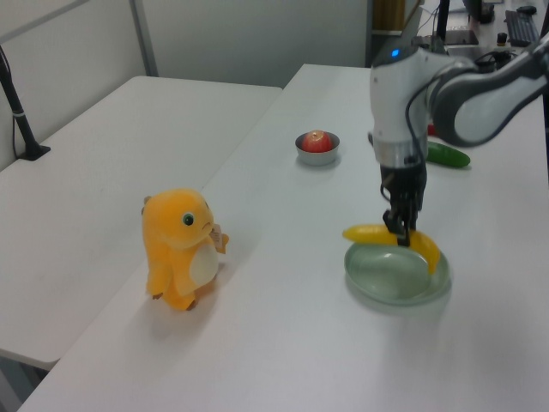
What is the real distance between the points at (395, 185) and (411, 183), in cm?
2.7
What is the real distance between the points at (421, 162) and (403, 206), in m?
0.084
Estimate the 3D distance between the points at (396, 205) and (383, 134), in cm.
13.6
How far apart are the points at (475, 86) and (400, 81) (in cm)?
11.4
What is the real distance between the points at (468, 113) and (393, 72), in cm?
13.2
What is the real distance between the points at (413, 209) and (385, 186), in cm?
8.8
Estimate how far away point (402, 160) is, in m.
0.858
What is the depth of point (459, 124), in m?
0.732
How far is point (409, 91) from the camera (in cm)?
79.7
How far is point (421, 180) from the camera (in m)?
0.897
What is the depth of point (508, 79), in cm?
71.2
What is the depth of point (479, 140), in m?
0.746
